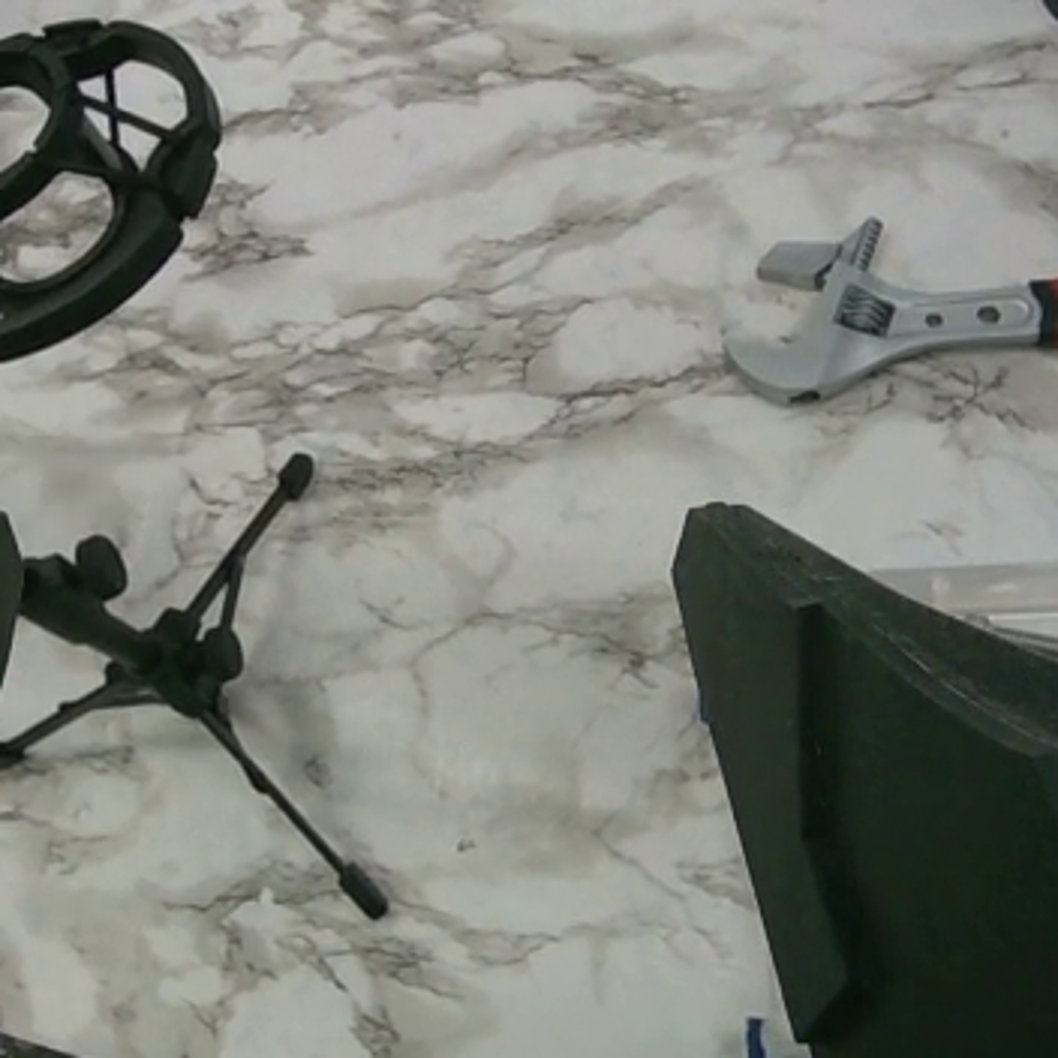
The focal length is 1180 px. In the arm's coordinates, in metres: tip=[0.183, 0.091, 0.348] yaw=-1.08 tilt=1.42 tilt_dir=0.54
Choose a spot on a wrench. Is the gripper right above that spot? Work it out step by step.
Wrench: at (870, 323)
Where the gripper would land: (648, 897)
Gap right in the picture ≈ 0.119 m
Gap up in the picture ≈ 0.215 m
Picture right, in the arm's axes = (cos(yaw), sin(yaw)) = (cos(-1.08), sin(-1.08)) = (0.471, -0.882)
Picture up, in the arm's axes = (-sin(yaw), cos(yaw)) = (0.882, 0.471)
Move = gap right × picture right + gap up × picture up = 0.119 × (0.471, -0.882) + 0.215 × (0.882, 0.471) = (0.246, -0.004) m
Target = tip + move = (0.183, 0.091) + (0.246, -0.004) = (0.429, 0.087) m
Length of the move = √(0.246² + (-0.004)²) = 0.246 m
Lined up (within 0.02 m)? 0.246 ≥ 0.02, so no
